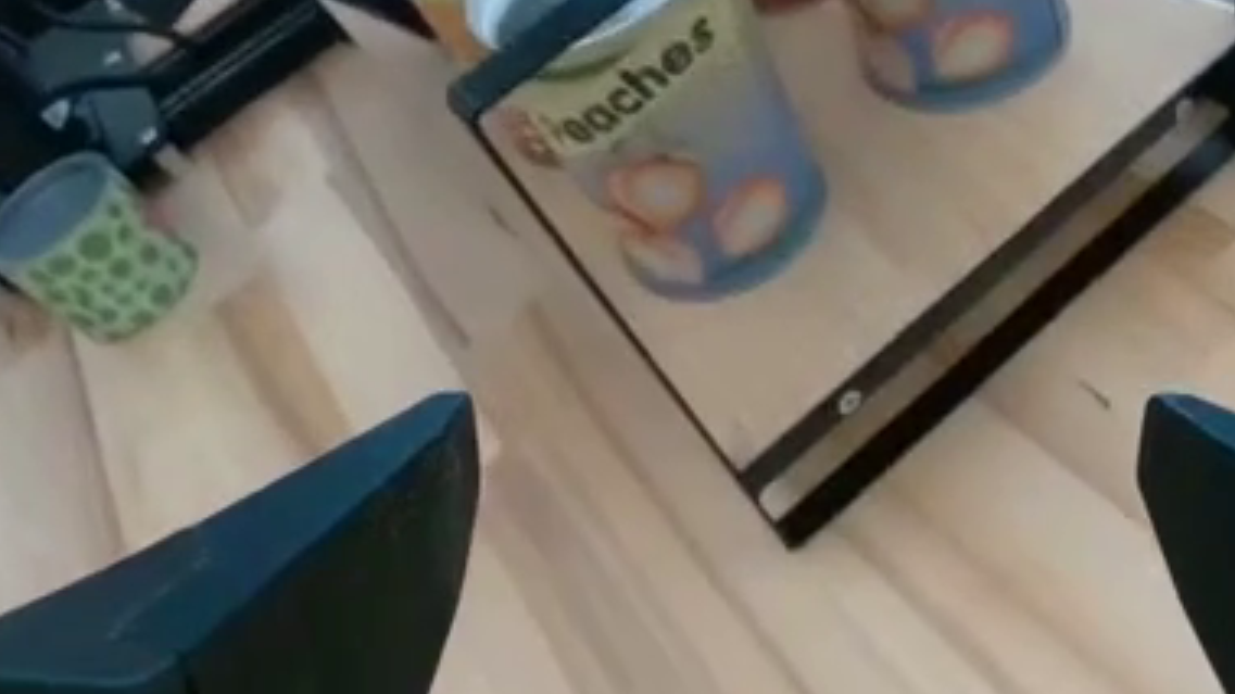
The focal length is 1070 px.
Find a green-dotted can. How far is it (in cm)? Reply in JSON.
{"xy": [70, 242], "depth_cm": 43.8}
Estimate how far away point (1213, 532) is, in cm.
9.4
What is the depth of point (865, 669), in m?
0.276
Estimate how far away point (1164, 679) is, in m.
0.251
